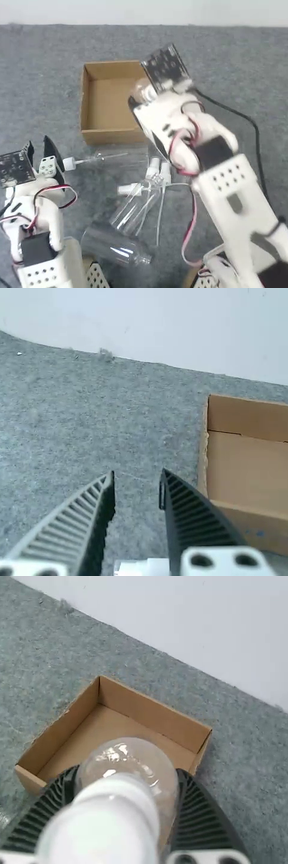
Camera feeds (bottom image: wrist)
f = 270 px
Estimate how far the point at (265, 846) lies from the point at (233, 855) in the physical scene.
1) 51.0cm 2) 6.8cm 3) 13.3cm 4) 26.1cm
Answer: 4
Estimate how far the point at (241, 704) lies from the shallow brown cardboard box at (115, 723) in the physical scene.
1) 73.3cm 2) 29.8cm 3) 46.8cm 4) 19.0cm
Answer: 4
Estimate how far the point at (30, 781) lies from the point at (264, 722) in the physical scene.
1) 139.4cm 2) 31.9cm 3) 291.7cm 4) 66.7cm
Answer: 2
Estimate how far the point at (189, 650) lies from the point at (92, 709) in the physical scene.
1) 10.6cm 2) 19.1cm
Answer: 2
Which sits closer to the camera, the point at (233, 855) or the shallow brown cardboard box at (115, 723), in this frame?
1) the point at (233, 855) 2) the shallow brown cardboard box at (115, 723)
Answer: 1
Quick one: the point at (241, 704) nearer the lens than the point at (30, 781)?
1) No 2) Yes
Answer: 1
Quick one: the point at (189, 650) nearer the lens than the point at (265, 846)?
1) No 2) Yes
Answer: 1
